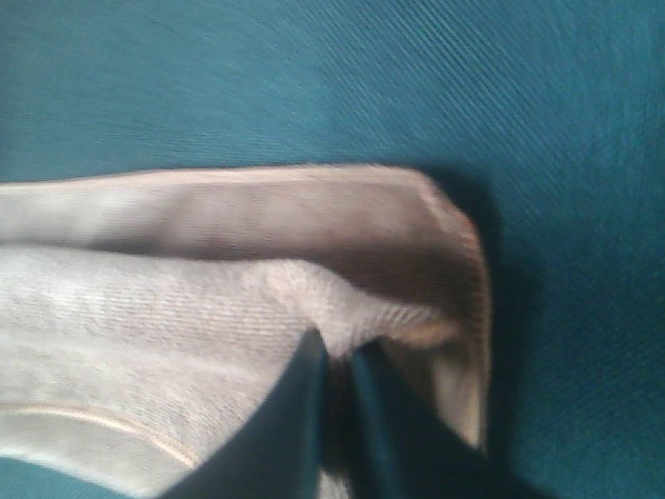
Could you estimate how far the surface at x=86, y=146 is from the camera? Tell me briefly.
Close to 220 mm.
Now find how far the surface at x=44, y=387 is from the surface at x=438, y=473. Answer in a sentence.
That's roughly 211 mm.
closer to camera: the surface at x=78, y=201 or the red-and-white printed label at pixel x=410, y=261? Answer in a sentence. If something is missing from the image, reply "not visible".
not visible
